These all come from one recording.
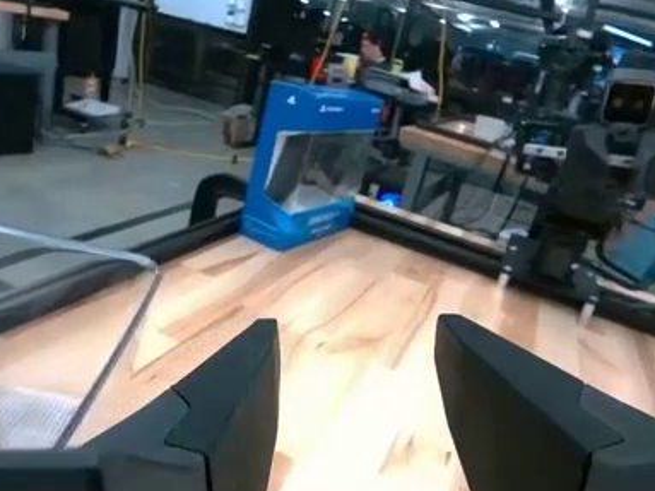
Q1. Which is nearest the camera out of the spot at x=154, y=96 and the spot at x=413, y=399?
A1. the spot at x=413, y=399

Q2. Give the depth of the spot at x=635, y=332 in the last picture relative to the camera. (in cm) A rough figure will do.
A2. 69 centimetres

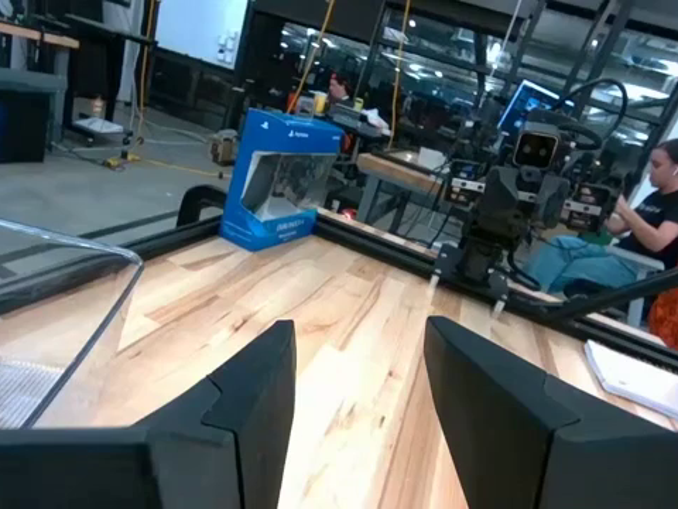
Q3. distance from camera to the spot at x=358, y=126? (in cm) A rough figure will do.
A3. 377 centimetres

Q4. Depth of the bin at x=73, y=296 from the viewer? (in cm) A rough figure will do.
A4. 36 centimetres

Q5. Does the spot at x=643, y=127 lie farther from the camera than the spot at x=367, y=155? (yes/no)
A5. yes

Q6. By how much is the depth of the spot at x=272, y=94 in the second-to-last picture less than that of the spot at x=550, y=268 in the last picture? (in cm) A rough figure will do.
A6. 156 centimetres

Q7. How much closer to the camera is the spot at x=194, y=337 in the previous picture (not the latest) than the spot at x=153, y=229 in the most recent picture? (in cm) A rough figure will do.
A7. 213 centimetres

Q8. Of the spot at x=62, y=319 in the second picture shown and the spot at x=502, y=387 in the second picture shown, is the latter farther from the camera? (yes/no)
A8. no

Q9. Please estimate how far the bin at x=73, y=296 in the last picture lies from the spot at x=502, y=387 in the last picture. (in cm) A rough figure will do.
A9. 38 centimetres

